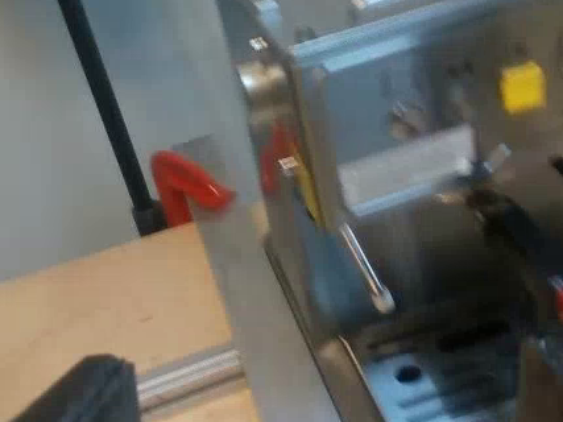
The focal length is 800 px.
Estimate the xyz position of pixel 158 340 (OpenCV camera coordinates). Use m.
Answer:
(-0.108, 0.115, 0.708)

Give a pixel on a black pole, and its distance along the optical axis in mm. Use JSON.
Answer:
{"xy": [90, 61], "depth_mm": 1005}

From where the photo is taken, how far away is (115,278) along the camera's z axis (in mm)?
805

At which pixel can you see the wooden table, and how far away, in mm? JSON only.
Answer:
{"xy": [70, 298], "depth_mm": 793}

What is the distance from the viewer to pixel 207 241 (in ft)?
2.433

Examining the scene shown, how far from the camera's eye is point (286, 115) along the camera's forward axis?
15.58 inches

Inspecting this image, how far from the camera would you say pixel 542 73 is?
0.381m

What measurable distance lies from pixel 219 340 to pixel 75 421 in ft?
1.979

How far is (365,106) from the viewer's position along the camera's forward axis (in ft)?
1.211

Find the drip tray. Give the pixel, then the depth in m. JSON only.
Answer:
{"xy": [452, 377], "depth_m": 0.523}

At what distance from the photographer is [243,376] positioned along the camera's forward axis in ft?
2.091

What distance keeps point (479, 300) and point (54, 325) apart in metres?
0.404

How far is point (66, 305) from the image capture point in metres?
0.786

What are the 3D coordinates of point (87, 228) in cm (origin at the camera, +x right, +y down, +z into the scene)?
(-32.6, 3.0, 136.1)

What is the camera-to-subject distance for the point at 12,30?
1202mm

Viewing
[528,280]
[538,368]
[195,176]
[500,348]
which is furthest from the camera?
[195,176]

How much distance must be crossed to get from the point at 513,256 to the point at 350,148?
4.13 inches

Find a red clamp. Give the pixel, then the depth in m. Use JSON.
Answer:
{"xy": [189, 182], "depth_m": 0.815}

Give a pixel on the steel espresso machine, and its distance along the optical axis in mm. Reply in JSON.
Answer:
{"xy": [452, 61], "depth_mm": 366}

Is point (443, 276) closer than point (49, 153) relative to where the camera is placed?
Yes

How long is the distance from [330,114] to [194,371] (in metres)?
0.326

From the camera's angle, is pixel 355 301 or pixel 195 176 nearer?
pixel 355 301
